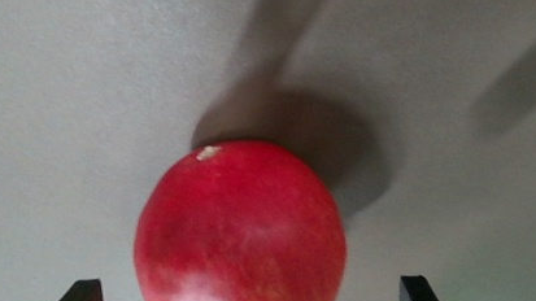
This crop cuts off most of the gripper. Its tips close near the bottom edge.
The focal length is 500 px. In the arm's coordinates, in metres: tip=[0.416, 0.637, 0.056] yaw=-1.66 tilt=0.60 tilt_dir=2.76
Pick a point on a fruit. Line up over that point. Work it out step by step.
Fruit: at (240, 252)
Going straight down, the gripper lands at: (253, 287)
Error right in the picture ≈ -0.002 m
Error up in the picture ≈ 0.023 m
Picture right, in the arm's axes = (cos(yaw), sin(yaw)) = (cos(-1.66), sin(-1.66)) = (-0.089, -0.996)
Picture up, in the arm's axes = (-sin(yaw), cos(yaw)) = (0.996, -0.089)
Move = error right × picture right + error up × picture up = -0.002 × (-0.089, -0.996) + 0.023 × (0.996, -0.089) = (0.023, 0.000) m
Goal = tip + move = (0.416, 0.637) + (0.023, 0.000) = (0.439, 0.637) m
Length of the move = √(0.023² + 0.000²) = 0.023 m
Lined up to begin with (within 0.02 m)? 0.023 ≥ 0.02, so no
